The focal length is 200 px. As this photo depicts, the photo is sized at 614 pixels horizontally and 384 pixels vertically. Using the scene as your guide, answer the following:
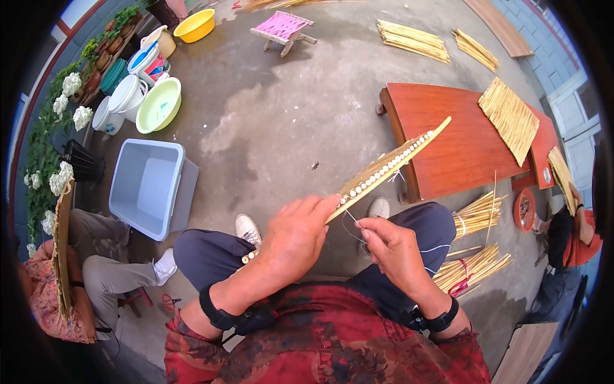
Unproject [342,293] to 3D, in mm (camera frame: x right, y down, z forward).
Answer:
(68, 203, 347)

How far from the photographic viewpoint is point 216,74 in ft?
2.937

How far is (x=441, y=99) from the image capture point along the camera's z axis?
1.968 feet

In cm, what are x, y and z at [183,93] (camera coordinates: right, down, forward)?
(-74.7, -58.1, 91.1)

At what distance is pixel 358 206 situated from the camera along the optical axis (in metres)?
0.765

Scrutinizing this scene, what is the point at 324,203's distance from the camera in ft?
0.818

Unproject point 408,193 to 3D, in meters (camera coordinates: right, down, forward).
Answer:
(0.365, 0.010, 0.642)

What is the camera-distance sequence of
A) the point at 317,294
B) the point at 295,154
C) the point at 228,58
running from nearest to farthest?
1. the point at 317,294
2. the point at 295,154
3. the point at 228,58

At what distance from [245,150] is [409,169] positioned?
0.660 m

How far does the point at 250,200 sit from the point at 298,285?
1.635ft

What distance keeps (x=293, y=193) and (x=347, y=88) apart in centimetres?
56.4

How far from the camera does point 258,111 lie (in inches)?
33.57

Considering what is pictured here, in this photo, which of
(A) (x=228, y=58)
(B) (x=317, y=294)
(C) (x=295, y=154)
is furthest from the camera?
(A) (x=228, y=58)

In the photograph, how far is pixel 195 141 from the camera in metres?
0.852

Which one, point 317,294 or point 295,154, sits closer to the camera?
point 317,294

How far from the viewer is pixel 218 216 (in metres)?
0.781

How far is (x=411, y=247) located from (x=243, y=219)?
0.636 metres

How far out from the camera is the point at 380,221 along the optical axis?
0.829ft

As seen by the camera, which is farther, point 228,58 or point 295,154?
point 228,58

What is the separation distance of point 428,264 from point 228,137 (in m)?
0.883

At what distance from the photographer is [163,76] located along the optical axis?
0.873 metres

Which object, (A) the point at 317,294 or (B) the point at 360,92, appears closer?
(A) the point at 317,294

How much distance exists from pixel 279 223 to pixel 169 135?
1.030 m
